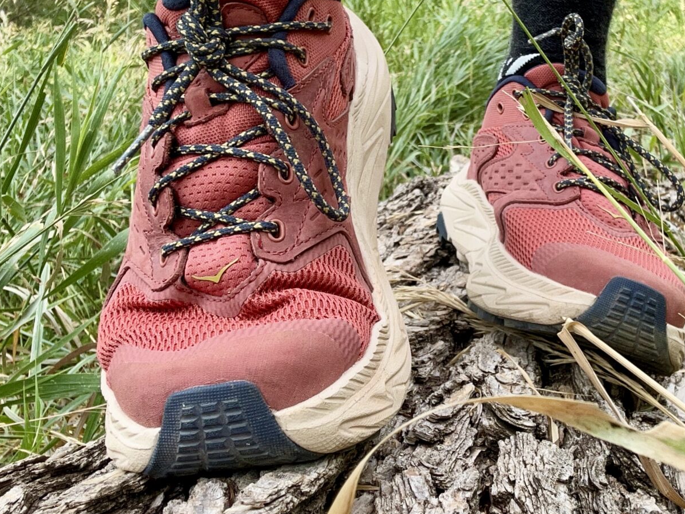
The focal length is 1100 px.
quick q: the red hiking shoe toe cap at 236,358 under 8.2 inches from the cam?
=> no
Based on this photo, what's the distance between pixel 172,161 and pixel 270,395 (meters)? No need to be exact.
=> 0.14 meters
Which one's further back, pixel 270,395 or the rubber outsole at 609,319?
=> the rubber outsole at 609,319
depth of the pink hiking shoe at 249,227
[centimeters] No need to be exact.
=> 50 centimeters
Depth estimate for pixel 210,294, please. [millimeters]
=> 485 millimeters
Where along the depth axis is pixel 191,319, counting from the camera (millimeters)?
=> 478 millimeters
